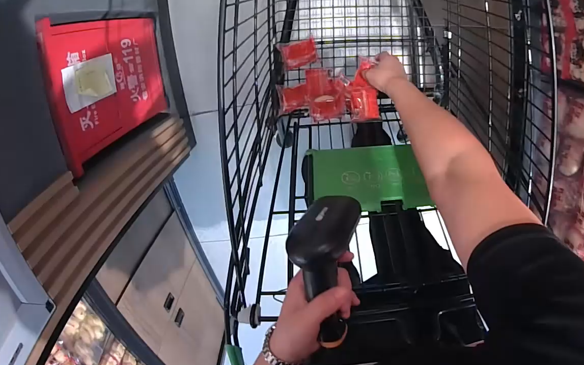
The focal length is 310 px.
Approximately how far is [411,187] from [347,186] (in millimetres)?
112

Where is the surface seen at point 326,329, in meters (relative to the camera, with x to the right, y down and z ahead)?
(0.033, 0.166, 0.325)

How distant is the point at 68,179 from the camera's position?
20.21 inches

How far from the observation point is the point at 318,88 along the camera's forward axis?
25.97 inches

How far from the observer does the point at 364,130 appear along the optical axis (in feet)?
3.48

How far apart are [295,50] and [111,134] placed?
0.53 metres

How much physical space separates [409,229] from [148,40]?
94.0 centimetres

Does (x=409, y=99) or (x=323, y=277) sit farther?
(x=409, y=99)

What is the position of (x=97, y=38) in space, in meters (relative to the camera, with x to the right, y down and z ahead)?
(-0.521, -0.347, 0.632)

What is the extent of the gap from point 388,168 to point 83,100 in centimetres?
70.1

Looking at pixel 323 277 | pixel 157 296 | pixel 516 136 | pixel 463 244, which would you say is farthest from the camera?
pixel 157 296

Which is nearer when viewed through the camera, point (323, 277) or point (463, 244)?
point (463, 244)

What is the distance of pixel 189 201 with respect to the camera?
51.87 inches

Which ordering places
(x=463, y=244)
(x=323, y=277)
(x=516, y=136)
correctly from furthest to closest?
1. (x=516, y=136)
2. (x=323, y=277)
3. (x=463, y=244)

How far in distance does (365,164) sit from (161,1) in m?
0.91

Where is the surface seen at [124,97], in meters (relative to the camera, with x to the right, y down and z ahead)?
(-0.492, -0.228, 0.788)

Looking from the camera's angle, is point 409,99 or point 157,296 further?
point 157,296

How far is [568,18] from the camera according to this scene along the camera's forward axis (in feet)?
0.84

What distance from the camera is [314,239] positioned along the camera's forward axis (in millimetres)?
307

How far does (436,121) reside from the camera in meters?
0.40

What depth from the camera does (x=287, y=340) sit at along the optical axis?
0.30 meters

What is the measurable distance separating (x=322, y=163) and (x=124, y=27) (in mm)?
707

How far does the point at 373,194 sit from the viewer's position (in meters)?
0.51
